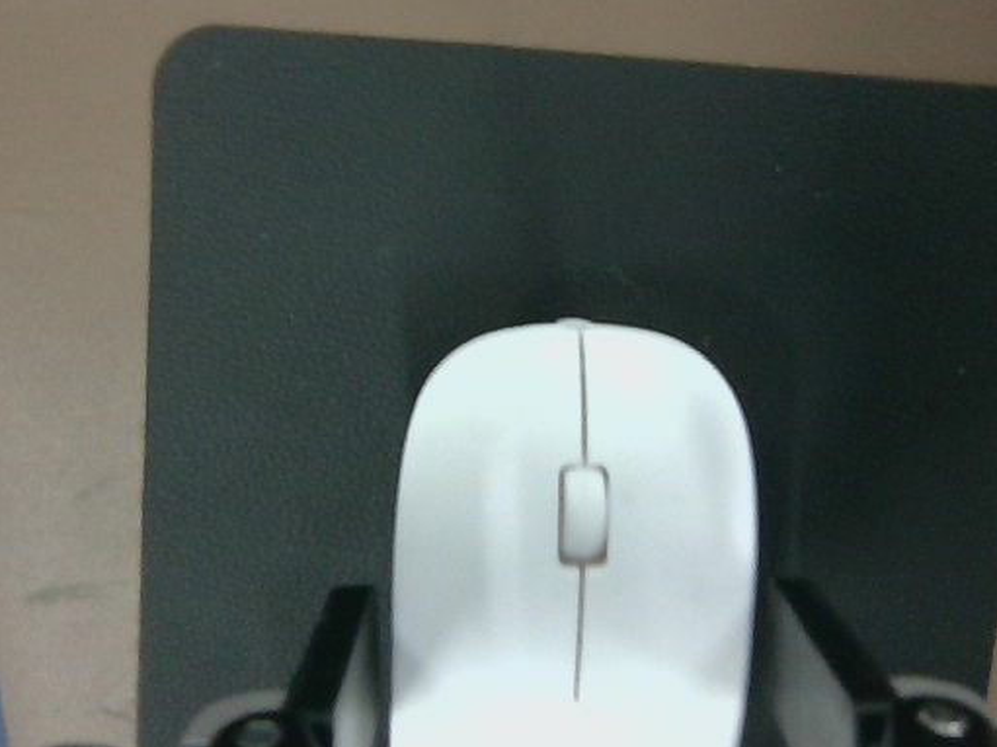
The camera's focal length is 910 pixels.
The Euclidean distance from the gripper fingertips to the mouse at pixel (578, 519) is 34 millimeters.
